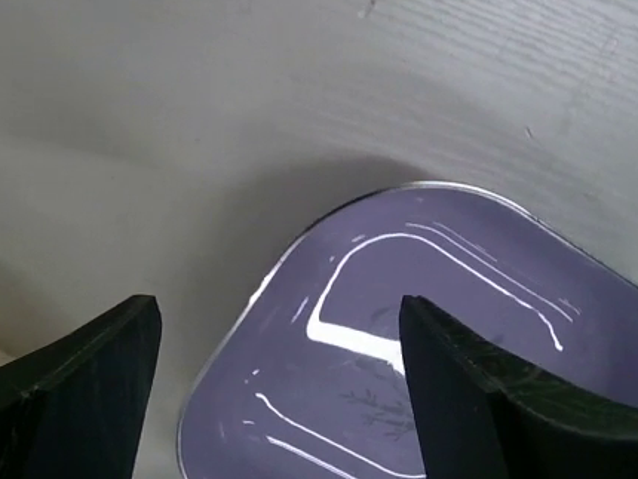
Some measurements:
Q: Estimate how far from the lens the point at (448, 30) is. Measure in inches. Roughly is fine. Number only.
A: 7
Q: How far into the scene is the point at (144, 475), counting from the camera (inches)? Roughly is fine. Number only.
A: 9
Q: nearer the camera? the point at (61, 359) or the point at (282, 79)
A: point at (61, 359)
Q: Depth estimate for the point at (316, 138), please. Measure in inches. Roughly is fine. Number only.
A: 7
